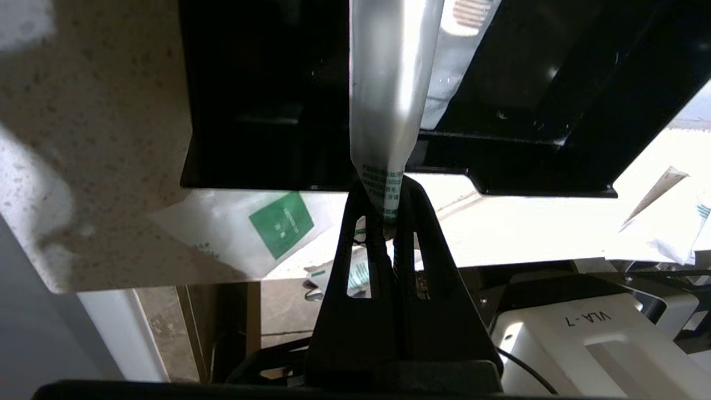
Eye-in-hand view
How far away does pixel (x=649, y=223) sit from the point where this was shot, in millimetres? 285 mm
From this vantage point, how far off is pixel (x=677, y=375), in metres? 0.394 m
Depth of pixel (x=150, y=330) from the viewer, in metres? 0.675 m
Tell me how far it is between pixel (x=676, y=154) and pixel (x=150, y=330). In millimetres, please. 794 mm
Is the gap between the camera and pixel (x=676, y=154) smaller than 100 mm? No
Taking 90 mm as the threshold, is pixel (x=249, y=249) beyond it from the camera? Yes
